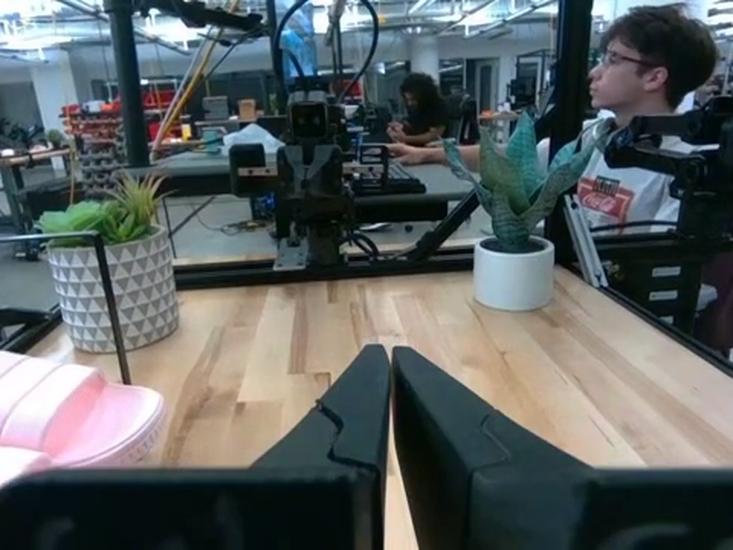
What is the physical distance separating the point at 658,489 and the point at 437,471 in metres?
0.038

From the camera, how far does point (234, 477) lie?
1.36 inches

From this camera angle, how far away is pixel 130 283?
50.0cm

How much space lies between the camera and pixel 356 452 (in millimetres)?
60

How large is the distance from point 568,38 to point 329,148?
0.348 m

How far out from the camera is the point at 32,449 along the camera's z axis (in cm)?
24.7

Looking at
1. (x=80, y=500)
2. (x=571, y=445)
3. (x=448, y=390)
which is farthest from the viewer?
(x=571, y=445)

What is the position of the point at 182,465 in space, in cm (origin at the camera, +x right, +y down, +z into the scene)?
(-12.7, 13.1, 33.2)

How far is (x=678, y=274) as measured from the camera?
28.88 inches

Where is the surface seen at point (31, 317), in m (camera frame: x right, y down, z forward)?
(-0.402, 0.050, 0.569)

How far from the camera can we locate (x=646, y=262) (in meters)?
0.719

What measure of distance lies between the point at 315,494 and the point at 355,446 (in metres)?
0.028

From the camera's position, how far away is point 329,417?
0.232 feet

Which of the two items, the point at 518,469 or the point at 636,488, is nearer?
the point at 636,488

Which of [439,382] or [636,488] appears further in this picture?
[439,382]

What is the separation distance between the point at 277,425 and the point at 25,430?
16.6cm

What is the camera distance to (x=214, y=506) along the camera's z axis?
3.5 cm
